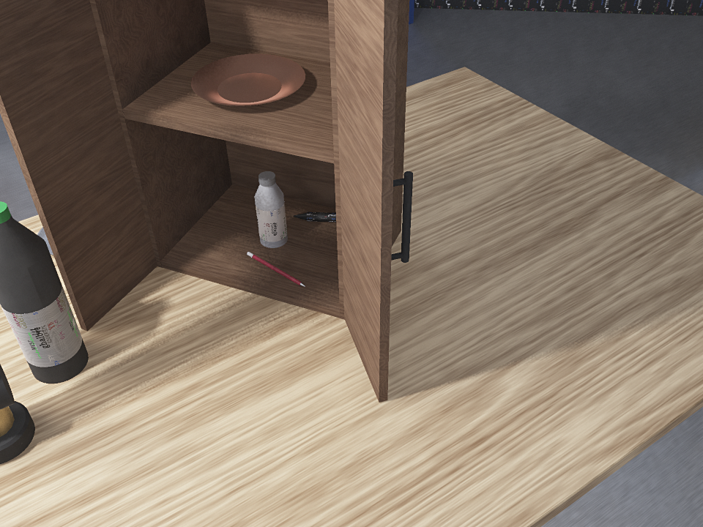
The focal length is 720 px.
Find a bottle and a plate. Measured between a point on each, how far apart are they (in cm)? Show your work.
Bottle: pixel (270, 211), depth ≈ 129.8 cm
Plate: pixel (248, 80), depth ≈ 118.5 cm
Difference in the image plane ≈ 21.1 cm
Depth difference = 129.8 − 118.5 = 11.3 cm
Total distance = √(difference in the image plane² + depth difference²) = √(21.1² + 11.3²) = 23.9 cm
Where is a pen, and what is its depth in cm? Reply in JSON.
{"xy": [275, 268], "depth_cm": 129.8}
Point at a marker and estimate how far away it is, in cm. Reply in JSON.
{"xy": [318, 217], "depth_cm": 140.0}
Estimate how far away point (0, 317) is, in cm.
124.8
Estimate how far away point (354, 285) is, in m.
1.094
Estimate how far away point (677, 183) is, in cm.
152.0
